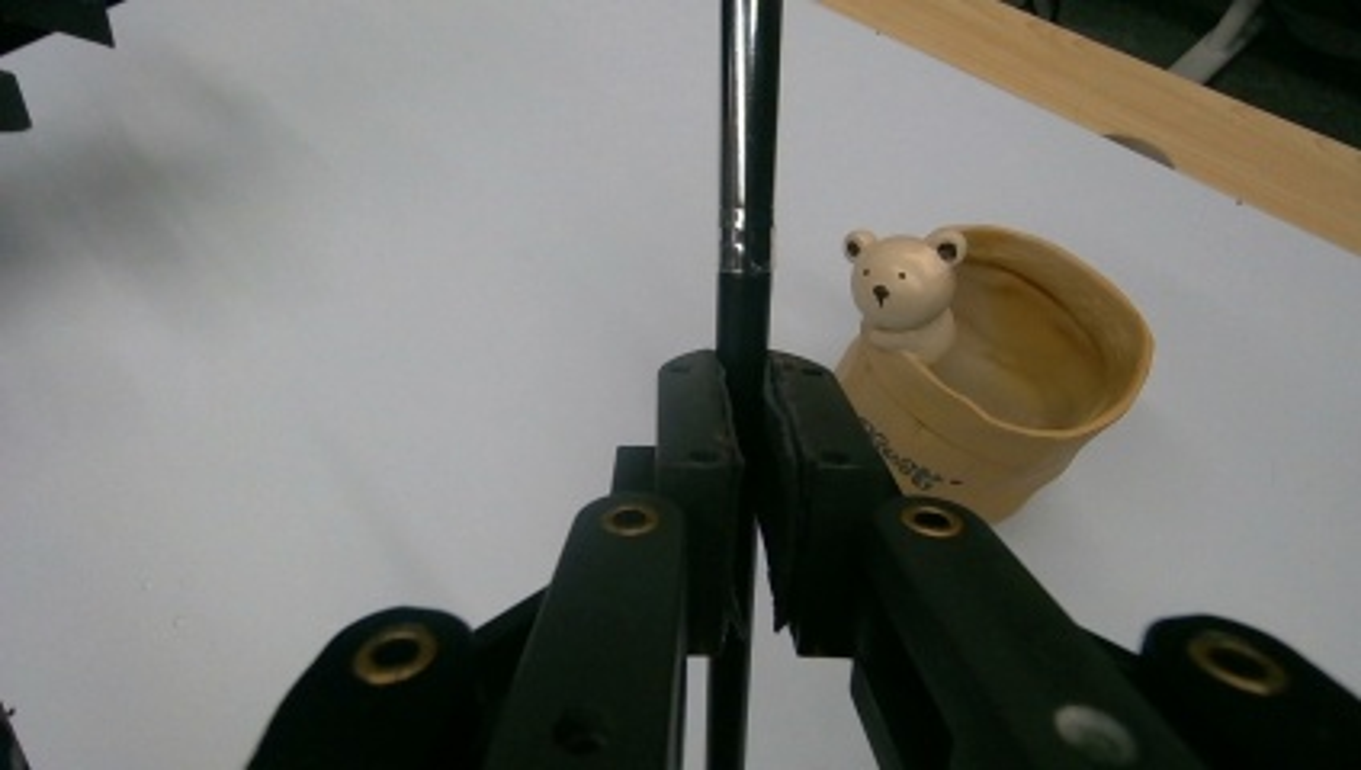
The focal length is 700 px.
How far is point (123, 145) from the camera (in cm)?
38.0
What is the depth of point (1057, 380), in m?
0.241
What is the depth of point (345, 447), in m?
0.283
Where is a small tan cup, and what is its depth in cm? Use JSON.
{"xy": [1009, 393], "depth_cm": 25.9}
